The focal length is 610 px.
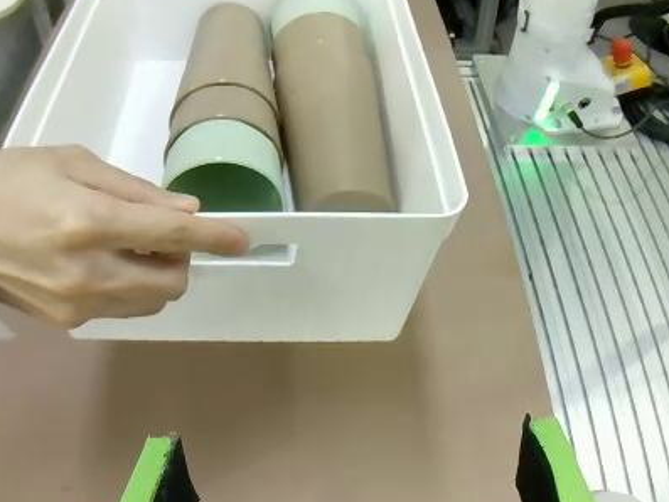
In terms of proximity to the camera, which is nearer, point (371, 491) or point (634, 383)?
point (371, 491)

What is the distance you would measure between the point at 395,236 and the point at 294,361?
0.245m

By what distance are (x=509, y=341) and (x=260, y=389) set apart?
23.0cm

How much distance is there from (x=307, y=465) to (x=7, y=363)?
296mm

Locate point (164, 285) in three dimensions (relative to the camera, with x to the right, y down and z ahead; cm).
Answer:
(-7.7, 1.6, 26.9)

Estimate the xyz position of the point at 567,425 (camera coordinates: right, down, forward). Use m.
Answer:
(0.265, 0.195, 0.640)

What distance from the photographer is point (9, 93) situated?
2.162m

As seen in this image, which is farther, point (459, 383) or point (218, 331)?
point (459, 383)

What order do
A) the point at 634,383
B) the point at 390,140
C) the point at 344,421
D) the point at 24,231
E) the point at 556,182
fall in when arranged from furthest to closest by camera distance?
1. the point at 556,182
2. the point at 634,383
3. the point at 344,421
4. the point at 390,140
5. the point at 24,231

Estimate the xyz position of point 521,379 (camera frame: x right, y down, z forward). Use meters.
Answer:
(0.167, 0.114, 0.520)

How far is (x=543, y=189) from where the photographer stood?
85.8cm

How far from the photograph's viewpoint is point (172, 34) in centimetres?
54.2

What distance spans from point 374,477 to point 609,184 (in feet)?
2.072

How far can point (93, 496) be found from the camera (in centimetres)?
44.0

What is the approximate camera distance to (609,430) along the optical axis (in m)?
0.634

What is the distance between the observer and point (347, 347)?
1.757 ft

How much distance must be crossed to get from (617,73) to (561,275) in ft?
1.424

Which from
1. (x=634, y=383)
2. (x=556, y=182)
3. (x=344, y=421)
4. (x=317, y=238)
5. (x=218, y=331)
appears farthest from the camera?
(x=556, y=182)

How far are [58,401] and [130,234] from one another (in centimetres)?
32.1

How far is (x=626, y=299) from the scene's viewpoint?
746 mm

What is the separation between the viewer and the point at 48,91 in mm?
376

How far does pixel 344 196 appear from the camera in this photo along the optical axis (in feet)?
1.198

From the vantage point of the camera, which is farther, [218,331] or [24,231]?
[218,331]
